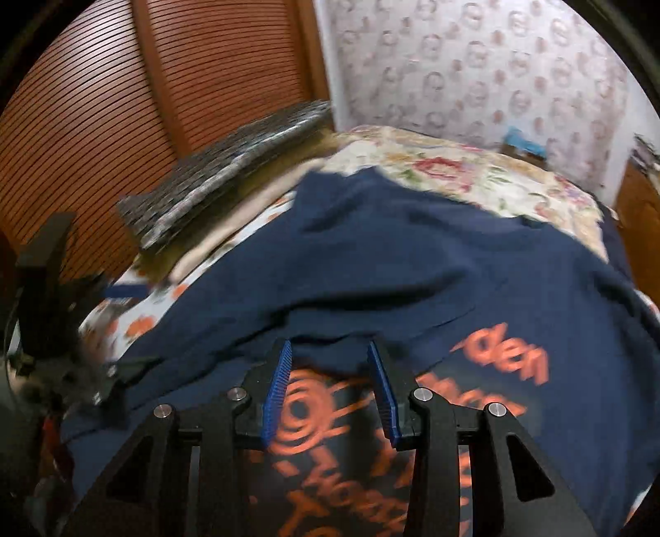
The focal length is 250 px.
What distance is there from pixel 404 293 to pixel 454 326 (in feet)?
0.155

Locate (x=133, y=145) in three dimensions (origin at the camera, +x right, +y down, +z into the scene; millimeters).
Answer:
(-590, -409, 519)

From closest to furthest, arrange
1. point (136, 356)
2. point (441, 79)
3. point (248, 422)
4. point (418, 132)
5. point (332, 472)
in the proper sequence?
point (248, 422) → point (332, 472) → point (136, 356) → point (441, 79) → point (418, 132)

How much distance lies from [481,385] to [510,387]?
0.025m

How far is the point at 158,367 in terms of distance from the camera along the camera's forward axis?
0.172 metres

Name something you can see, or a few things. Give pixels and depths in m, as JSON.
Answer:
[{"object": "floral bedcover", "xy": [453, 174], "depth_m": 0.831}]

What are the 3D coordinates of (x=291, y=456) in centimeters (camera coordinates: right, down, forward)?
(-2.5, 11.2, 13.7)

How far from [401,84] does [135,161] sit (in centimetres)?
180.4

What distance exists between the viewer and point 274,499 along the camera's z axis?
0.117 m

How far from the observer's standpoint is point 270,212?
0.298 m

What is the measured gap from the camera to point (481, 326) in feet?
0.565

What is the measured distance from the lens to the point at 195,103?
61.8cm

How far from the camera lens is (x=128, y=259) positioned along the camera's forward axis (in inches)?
24.69

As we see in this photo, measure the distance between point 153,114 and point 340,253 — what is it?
2.630ft

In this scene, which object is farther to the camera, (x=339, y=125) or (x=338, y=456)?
(x=339, y=125)

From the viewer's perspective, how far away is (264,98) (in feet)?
2.748

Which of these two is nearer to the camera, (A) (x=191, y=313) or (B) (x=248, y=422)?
(B) (x=248, y=422)

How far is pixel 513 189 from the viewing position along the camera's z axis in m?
0.743
